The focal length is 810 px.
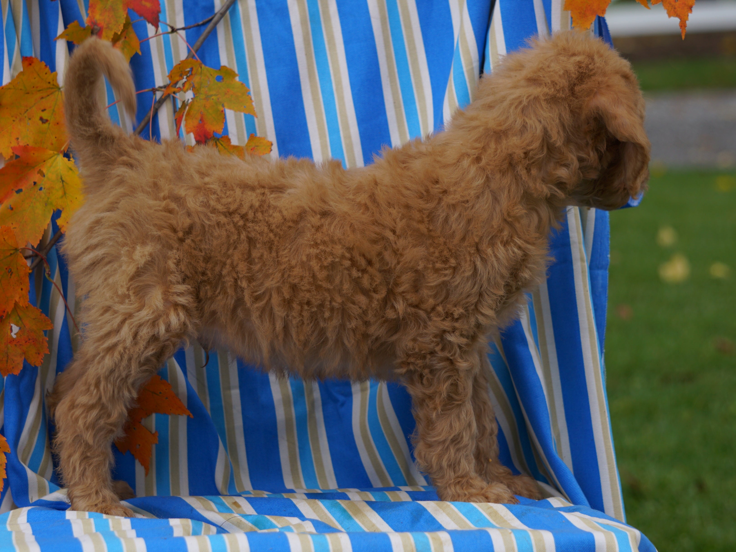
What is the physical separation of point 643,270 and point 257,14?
4.14 meters

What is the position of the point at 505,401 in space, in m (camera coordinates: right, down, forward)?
(0.42, 0.38, 2.48)

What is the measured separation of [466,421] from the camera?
2.04 m

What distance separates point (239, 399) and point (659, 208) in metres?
5.76

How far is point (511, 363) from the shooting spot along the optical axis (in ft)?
7.91

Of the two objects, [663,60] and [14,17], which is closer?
[14,17]

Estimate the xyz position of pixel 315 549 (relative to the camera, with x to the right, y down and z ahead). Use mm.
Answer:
(-113, 588, 1761)

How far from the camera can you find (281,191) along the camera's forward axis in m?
2.00

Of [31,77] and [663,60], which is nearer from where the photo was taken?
[31,77]

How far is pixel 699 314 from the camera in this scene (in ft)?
17.1

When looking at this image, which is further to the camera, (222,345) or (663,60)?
(663,60)

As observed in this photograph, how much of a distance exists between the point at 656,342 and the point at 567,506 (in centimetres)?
289

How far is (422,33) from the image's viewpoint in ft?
8.37

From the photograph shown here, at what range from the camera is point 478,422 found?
2216 mm

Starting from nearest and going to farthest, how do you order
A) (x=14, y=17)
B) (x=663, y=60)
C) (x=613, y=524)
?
1. (x=613, y=524)
2. (x=14, y=17)
3. (x=663, y=60)

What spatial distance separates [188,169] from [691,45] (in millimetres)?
14865

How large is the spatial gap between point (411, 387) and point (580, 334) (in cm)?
63

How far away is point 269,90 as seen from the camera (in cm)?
253

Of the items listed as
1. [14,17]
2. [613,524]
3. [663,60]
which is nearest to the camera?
[613,524]

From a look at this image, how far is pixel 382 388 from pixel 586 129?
1018 millimetres

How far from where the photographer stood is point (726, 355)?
4.69 metres

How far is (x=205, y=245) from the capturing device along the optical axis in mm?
1950

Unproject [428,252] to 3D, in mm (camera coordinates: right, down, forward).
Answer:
(146, -58, 1968)
